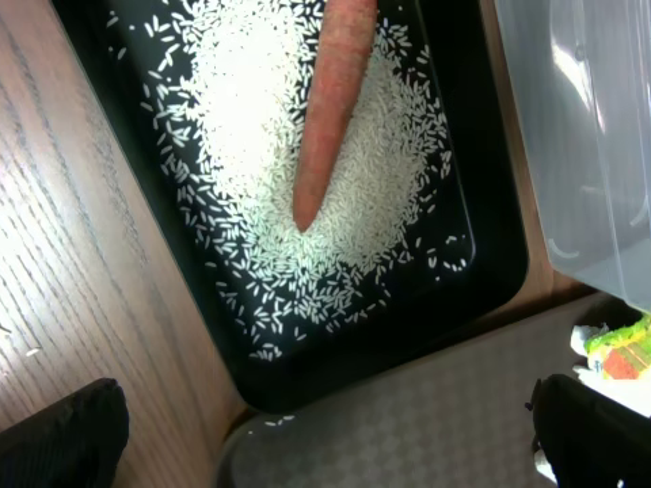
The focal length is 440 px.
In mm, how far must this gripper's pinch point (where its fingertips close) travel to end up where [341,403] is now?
218

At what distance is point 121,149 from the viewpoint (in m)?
0.218

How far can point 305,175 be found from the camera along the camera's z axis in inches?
9.46

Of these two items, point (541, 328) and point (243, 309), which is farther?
point (541, 328)

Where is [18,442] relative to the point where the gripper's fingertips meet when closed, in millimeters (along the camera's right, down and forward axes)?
(-46, -4, -30)

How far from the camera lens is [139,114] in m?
0.222

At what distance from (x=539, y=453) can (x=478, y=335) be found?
142 mm

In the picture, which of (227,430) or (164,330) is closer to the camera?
(164,330)

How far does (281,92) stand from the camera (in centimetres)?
23.9

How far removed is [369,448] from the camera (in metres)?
0.315

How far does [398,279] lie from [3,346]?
22.8cm

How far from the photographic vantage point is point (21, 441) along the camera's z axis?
6.6 cm

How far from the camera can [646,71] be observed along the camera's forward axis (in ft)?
0.632

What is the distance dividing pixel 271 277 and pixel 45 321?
4.87 inches

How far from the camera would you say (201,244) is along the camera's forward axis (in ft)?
0.807

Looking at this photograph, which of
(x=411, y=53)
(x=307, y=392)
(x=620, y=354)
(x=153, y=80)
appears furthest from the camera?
(x=620, y=354)

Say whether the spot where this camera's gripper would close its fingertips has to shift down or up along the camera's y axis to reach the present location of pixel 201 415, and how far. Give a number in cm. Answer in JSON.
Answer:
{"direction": "down", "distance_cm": 7.3}

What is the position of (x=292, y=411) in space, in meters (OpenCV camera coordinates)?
(-0.020, 0.103, 0.271)

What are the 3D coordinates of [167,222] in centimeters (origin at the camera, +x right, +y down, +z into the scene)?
(-8.4, -1.1, 23.6)

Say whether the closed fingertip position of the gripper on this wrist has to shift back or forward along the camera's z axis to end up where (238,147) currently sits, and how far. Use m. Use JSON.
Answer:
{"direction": "forward", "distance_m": 0.144}

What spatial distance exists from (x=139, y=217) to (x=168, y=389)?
0.106m

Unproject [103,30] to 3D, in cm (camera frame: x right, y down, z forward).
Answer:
(-10.6, -10.2, 20.9)

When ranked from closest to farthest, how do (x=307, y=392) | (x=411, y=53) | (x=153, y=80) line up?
1. (x=153, y=80)
2. (x=411, y=53)
3. (x=307, y=392)

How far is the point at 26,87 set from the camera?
8.17 inches

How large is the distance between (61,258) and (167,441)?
5.07 inches

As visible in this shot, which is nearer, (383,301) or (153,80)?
(153,80)

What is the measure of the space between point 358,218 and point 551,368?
0.214m
